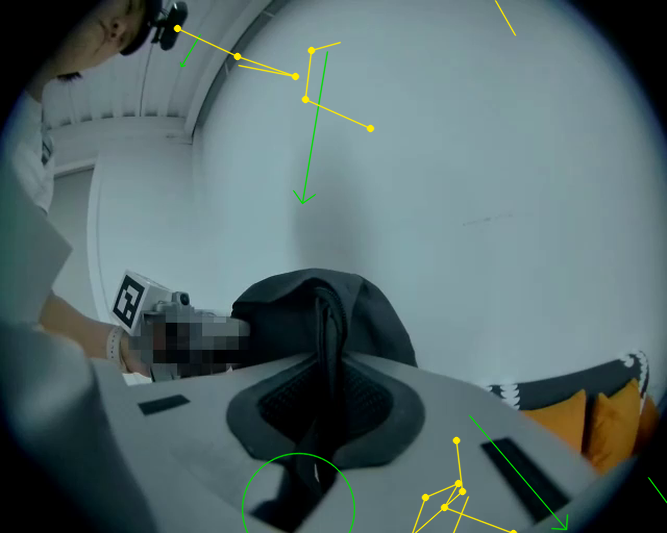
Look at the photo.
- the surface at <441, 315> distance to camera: 29.0 cm
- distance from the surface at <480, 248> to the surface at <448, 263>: 6.7 cm
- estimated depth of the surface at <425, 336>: 32.0 cm
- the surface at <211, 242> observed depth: 102.4 cm
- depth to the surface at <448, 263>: 26.4 cm
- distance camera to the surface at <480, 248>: 22.2 cm
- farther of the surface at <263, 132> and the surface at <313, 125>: the surface at <263, 132>
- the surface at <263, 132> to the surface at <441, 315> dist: 84.2 cm
